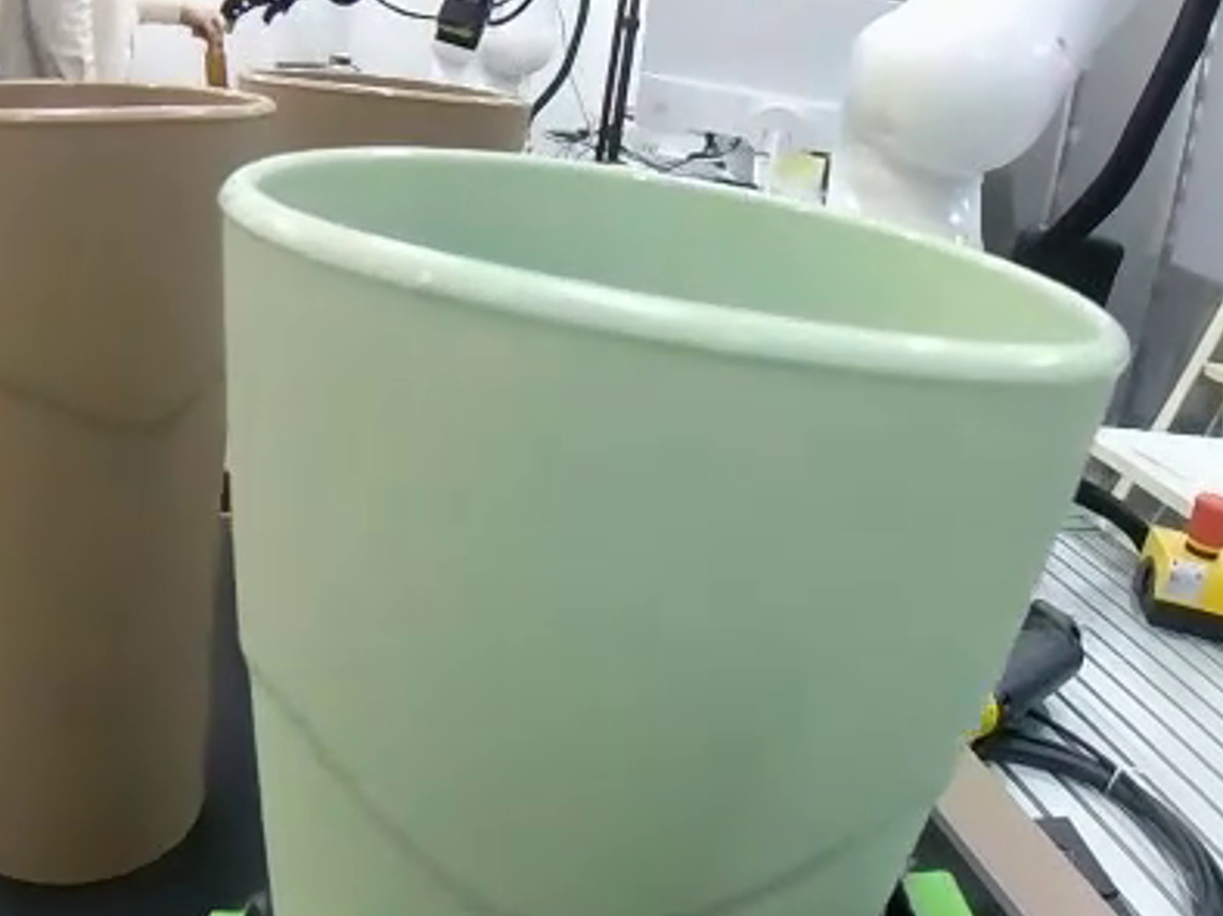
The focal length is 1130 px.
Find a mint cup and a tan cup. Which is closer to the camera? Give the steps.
Mint cup: at (653, 492), depth ≈ 6.8 cm
Tan cup: at (26, 234), depth ≈ 15.0 cm
Compare the depths: 6.8 < 15.0
Closer to the camera: mint cup
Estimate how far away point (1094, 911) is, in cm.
25.9
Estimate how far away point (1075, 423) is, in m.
0.078
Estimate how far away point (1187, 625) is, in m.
0.785
